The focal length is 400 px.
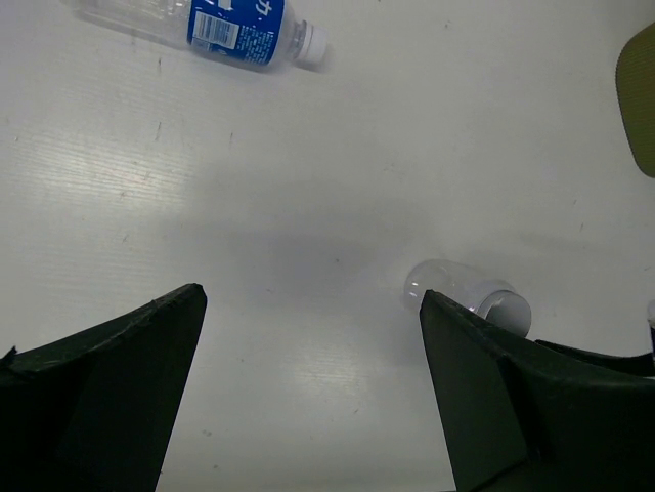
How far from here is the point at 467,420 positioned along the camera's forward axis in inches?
3.97

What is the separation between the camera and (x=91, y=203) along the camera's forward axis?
34.8 centimetres

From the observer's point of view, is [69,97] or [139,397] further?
[69,97]

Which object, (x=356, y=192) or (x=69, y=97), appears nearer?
(x=69, y=97)

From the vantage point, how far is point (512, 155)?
1.548 feet

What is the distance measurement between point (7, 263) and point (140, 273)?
0.341ft

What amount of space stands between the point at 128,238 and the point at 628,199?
0.617 meters

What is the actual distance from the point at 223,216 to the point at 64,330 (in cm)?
17.2

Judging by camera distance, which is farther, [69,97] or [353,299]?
[353,299]

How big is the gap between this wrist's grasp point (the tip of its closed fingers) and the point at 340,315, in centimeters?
29.0

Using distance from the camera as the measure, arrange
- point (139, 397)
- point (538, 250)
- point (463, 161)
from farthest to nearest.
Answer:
point (538, 250), point (463, 161), point (139, 397)

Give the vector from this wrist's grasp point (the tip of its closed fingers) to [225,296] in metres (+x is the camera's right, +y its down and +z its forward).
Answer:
(-0.094, 0.029, 0.244)

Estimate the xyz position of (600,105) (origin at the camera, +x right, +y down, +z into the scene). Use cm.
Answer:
(34.4, -18.3, 50.2)

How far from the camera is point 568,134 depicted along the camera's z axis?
0.493 m

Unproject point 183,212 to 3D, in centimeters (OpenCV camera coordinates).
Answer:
(-13.3, -3.4, 37.2)

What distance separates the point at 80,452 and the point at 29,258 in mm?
335

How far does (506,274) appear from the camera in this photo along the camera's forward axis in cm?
49.3

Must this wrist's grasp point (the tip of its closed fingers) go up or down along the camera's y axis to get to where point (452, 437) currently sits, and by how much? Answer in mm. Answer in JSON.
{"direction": "down", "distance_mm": 36}

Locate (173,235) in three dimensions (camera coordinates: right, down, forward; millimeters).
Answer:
(-143, -14, 372)

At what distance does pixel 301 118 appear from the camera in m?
0.392

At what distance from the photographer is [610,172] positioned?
1.716 feet

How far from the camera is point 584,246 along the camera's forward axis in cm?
52.6

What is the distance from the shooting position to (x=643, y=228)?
1.821 ft

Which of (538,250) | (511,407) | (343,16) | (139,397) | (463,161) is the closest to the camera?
(511,407)

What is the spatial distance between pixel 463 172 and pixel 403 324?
0.185 m

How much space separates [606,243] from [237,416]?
1.700ft

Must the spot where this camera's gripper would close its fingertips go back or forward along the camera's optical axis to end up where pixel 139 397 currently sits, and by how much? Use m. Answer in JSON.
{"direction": "back", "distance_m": 0.048}
